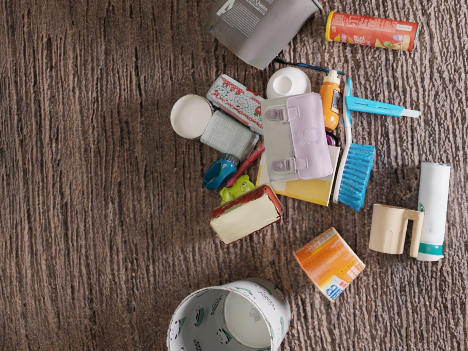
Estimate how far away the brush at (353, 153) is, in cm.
114.2
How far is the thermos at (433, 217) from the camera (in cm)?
108.5
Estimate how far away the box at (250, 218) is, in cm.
116.3
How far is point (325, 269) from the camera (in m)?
1.04
